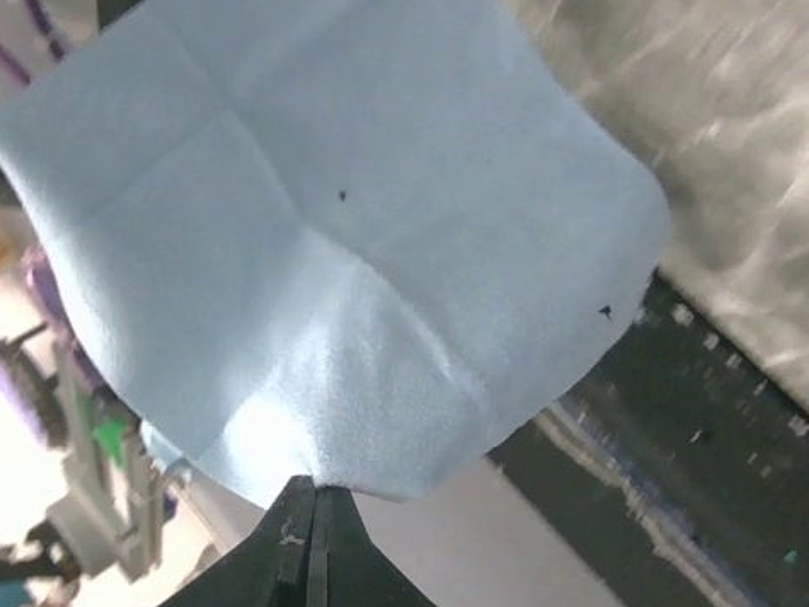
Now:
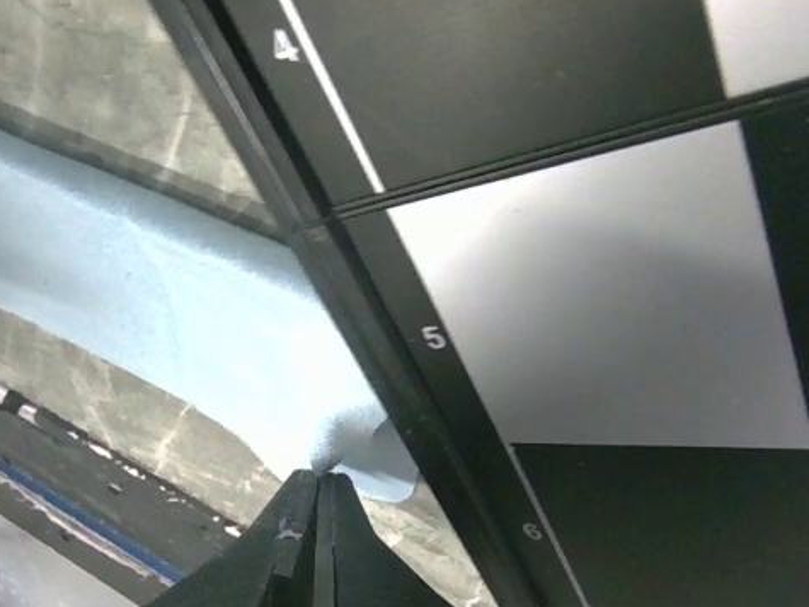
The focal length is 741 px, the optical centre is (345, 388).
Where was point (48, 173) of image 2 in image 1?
out of view
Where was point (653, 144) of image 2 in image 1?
out of view
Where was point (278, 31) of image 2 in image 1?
out of view
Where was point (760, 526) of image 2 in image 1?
out of view
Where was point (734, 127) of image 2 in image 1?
out of view
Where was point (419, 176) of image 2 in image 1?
out of view
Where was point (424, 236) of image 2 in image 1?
out of view
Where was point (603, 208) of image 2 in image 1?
out of view
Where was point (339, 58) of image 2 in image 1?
out of view
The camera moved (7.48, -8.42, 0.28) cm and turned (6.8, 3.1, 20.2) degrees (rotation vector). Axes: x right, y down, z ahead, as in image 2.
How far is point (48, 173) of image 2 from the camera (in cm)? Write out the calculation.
Same point in image 1: out of view, so can't triangulate
Depth by eye ≈ 14.2 cm
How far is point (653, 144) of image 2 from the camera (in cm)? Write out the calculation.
Same point in image 1: out of view, so can't triangulate
Depth by eye ≈ 6.2 cm
